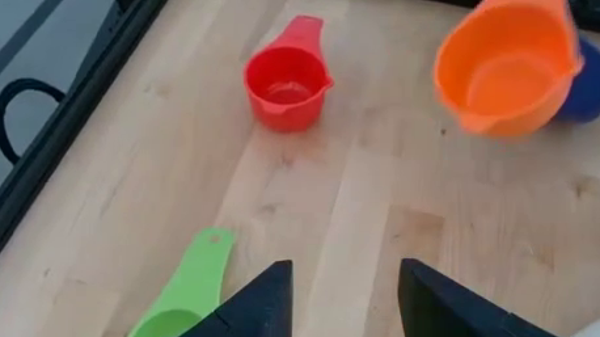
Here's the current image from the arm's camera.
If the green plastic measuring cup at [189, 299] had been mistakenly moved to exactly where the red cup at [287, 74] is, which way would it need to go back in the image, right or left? Left.
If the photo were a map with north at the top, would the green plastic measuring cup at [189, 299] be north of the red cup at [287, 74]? No.
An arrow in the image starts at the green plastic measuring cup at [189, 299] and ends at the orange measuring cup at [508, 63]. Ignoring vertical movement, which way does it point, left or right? Right.
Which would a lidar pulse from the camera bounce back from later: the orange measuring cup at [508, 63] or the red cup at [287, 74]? The red cup.
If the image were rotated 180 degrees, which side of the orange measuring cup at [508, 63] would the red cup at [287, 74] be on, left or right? Right.
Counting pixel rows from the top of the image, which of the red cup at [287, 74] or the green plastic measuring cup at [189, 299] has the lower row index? The red cup.
